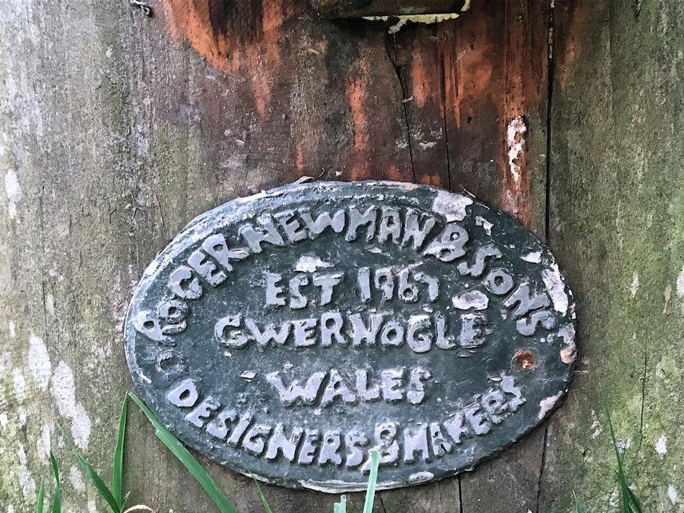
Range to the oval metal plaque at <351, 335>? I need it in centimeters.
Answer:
33.7 centimeters
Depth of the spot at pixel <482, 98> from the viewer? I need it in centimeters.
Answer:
32.4 centimeters
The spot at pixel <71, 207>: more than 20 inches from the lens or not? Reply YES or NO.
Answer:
NO
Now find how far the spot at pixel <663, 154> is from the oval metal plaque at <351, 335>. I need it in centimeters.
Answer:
11.6 centimeters
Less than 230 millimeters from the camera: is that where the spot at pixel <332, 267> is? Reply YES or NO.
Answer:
NO
